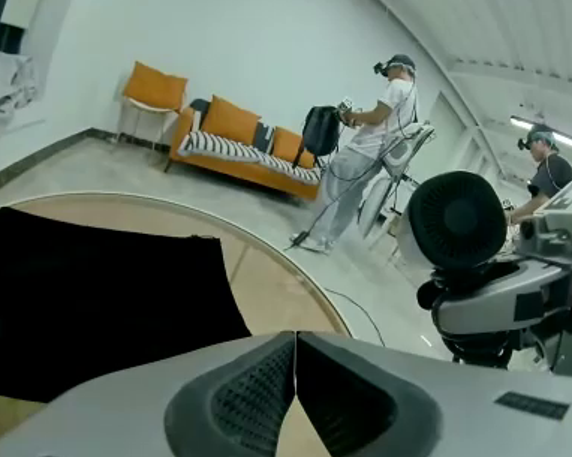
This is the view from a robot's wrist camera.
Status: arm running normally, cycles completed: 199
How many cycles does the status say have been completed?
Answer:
199 cycles
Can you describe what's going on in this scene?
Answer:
A gripper hovers by a round table with a black cloth lying on it, in a bright room with pale walls. Behind it, a person in a white shirt and headgear is holding a dark bag near a sofa with orange cushions. Another person with headgear stands at the right edge, near some robotic equipment.
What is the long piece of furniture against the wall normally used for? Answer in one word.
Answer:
Sitting
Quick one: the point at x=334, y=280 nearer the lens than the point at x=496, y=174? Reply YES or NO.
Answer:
YES.
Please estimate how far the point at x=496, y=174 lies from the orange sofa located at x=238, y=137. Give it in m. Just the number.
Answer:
6.1
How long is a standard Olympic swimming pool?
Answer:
50 metres
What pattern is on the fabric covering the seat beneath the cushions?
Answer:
It has black and white stripes.
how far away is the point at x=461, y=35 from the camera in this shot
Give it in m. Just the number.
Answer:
1.8
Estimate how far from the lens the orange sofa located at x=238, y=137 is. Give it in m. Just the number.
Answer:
2.1
